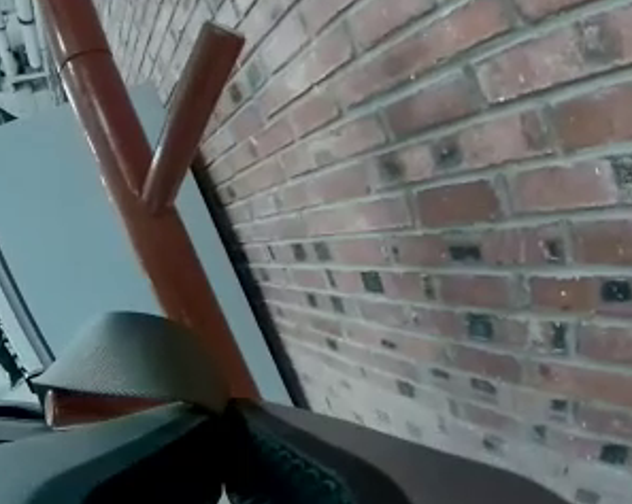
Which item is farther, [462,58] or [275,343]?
[275,343]

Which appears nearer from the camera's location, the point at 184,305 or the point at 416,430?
the point at 184,305

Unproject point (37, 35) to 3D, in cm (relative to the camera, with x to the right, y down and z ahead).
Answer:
(-152.0, -129.5, 117.6)

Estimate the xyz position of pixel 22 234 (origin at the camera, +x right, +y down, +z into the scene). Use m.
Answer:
(-0.598, -0.037, 0.484)

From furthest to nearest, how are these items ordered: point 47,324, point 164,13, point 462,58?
point 164,13 > point 47,324 > point 462,58

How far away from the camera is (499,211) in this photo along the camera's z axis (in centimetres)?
35.1

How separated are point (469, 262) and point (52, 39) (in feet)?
1.51

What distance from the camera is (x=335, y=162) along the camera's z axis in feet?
1.62

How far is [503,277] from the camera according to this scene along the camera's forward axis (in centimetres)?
37.9

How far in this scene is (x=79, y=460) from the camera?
5.6 cm

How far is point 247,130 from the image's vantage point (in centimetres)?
61.3

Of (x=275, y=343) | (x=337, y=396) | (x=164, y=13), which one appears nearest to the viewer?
(x=164, y=13)

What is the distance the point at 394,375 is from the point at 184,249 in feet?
1.89

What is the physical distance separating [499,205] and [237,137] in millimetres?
514

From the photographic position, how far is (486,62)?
0.934 feet

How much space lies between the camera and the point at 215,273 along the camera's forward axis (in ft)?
2.58

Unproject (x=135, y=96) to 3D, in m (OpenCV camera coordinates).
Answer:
(-0.425, -0.388, 0.651)

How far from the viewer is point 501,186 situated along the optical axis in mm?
336

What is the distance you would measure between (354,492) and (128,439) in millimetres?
61

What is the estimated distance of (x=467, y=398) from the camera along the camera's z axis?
50.1cm

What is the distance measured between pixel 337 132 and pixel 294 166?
0.13 meters

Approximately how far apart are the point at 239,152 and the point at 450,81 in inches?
18.43

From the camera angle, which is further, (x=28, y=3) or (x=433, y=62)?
(x=28, y=3)
